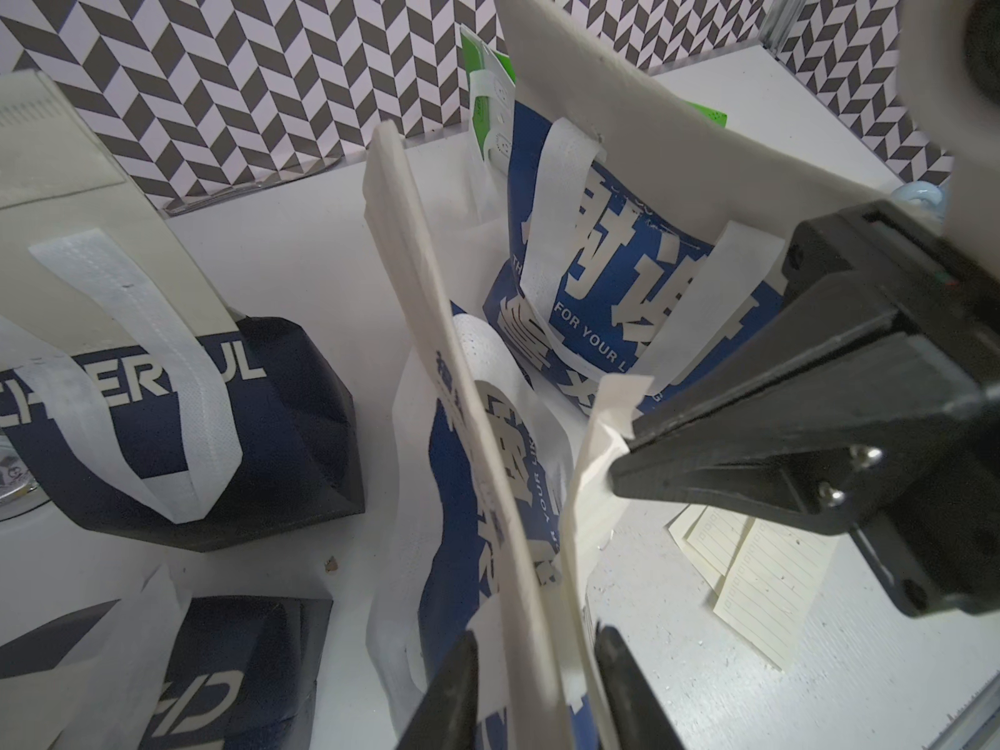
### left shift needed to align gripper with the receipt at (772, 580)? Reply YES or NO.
NO

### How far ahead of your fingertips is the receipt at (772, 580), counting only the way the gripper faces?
185 mm ahead.

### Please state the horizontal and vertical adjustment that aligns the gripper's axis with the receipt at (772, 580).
It's 209 mm right and 190 mm down in the gripper's frame.

